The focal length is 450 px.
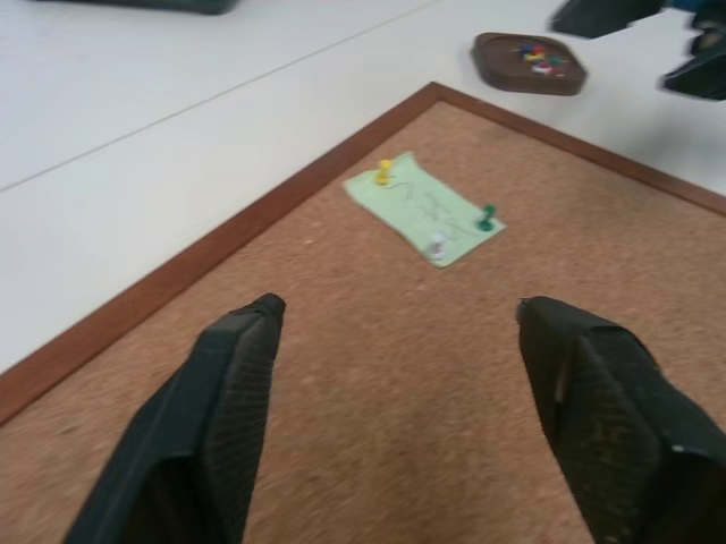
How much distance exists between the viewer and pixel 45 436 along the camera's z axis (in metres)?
0.150

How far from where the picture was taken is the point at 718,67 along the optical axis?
18.1cm

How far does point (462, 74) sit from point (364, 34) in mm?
104

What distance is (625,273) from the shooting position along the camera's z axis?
0.217 meters

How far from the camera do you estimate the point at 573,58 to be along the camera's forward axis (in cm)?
38.0

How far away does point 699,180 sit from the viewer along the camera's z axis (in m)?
0.280

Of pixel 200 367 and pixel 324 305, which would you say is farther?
pixel 324 305

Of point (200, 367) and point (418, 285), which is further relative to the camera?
point (418, 285)

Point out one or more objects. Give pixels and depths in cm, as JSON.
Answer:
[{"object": "tray", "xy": [530, 61], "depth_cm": 37.0}]

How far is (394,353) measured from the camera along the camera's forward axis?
0.587 feet

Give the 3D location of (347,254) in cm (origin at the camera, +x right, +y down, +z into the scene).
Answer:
(-0.6, -1.0, 21.3)

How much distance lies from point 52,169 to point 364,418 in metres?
0.237

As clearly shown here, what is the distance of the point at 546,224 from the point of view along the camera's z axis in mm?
237

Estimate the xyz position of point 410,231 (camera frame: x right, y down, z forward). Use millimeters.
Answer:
(24, -22, 224)

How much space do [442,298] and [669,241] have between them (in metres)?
0.136

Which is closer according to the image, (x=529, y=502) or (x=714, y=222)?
(x=529, y=502)

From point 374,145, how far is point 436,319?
130 millimetres

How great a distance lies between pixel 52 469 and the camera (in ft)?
0.471
